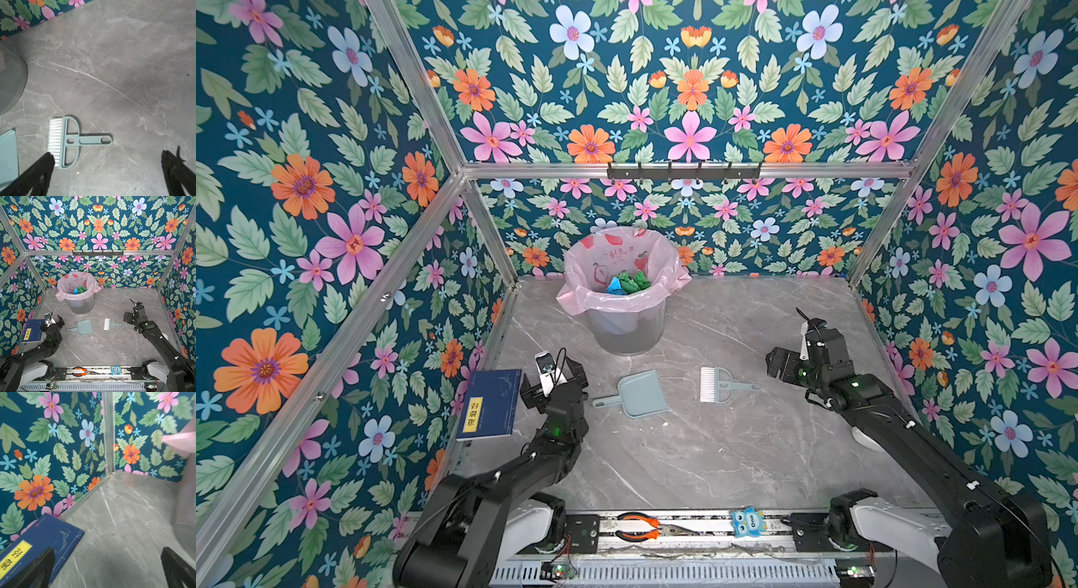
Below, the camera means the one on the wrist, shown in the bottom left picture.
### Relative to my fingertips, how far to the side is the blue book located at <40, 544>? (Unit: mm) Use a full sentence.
Measured sideways from the fingers, the position of the blue book located at <40, 544> is 154 mm left.

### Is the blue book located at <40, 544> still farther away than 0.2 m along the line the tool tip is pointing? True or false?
false

